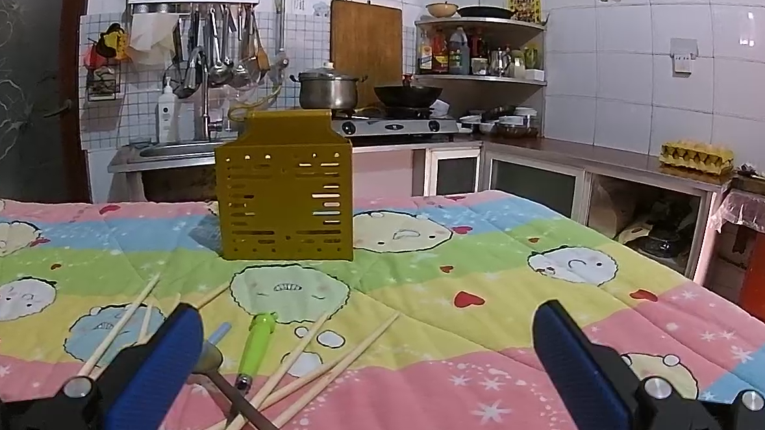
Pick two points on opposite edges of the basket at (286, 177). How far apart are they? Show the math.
True span ≈ 14.9 cm
Edge pixels: (217, 186), (351, 184)
Span in pixels = sqrt((351 - 217)^2 + (186 - 184)^2) = 134 px
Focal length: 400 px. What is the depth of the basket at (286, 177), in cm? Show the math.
Depth = focal length * true span / span in pixels = 400 * 14.9 / 134 = 44.5 cm
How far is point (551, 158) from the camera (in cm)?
144.5
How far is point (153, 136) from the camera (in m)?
1.578
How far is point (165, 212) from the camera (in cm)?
56.3
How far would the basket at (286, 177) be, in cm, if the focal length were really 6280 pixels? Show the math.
Depth = focal length * true span / span in pixels = 6280 * 14.9 / 134 = 698.3 cm
